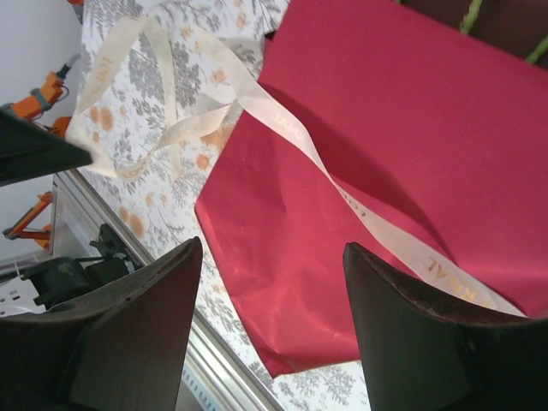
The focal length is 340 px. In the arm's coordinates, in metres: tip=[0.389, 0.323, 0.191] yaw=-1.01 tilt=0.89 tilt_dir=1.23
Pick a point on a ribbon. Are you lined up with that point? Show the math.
Ribbon: at (291, 128)
Going straight down, the gripper lands at: (381, 200)
Offset right in the picture ~ -0.074 m
Offset up in the picture ~ 0.053 m
Picture right, in the arm's axes = (cos(yaw), sin(yaw)) = (cos(-1.01), sin(-1.01)) = (0.532, -0.847)
Picture up, in the arm's axes = (-sin(yaw), cos(yaw)) = (0.847, 0.532)
Move = offset right * picture right + offset up * picture up = -0.074 * (0.532, -0.847) + 0.053 * (0.847, 0.532) = (0.006, 0.091) m
Goal = tip + move = (0.389, 0.323) + (0.006, 0.091) = (0.395, 0.414) m
Distance to move = sqrt(0.006**2 + 0.091**2) = 0.091 m
Lined up (within 0.02 m)? 0.091 >= 0.02, so no
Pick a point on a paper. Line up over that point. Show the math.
Paper: at (385, 112)
Going straight down, the gripper lands at: (381, 200)
Offset right in the picture ~ 0.001 m
Offset up in the picture ~ 0.063 m
Picture right, in the arm's axes = (cos(yaw), sin(yaw)) = (cos(-1.01), sin(-1.01)) = (0.532, -0.847)
Picture up, in the arm's axes = (-sin(yaw), cos(yaw)) = (0.847, 0.532)
Move = offset right * picture right + offset up * picture up = 0.001 * (0.532, -0.847) + 0.063 * (0.847, 0.532) = (0.054, 0.033) m
Goal = tip + move = (0.389, 0.323) + (0.054, 0.033) = (0.443, 0.356) m
Distance to move = sqrt(0.054**2 + 0.033**2) = 0.063 m
Already lined up (within 0.02 m)? 0.063 >= 0.02, so no
